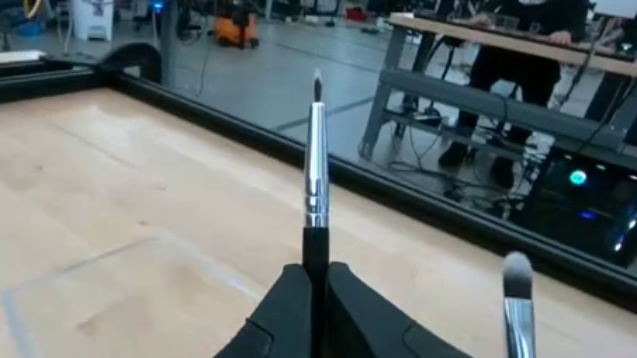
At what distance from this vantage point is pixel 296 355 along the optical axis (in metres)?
0.062

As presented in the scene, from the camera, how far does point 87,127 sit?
16.48 inches

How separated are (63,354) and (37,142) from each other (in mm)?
247

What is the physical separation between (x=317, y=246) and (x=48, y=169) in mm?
312

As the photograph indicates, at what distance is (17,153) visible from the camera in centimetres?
34.6

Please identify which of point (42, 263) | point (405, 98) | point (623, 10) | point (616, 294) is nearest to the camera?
point (42, 263)

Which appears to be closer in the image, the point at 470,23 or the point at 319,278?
the point at 319,278

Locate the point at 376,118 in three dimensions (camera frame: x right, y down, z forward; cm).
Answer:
(33.2, -35.7, 280.0)

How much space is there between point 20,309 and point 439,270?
0.259 m

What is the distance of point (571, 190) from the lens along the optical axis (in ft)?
7.104

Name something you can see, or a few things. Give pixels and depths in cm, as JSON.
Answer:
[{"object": "thin black brush", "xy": [315, 162], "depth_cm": 12.3}]

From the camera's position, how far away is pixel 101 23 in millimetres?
3946

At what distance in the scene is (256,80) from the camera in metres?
3.927

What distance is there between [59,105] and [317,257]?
17.73 inches

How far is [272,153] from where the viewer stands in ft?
1.447

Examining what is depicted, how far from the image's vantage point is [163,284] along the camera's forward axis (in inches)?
9.82

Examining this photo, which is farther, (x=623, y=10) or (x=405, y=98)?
(x=405, y=98)

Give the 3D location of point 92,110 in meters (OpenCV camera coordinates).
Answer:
(-0.237, -0.073, 0.457)
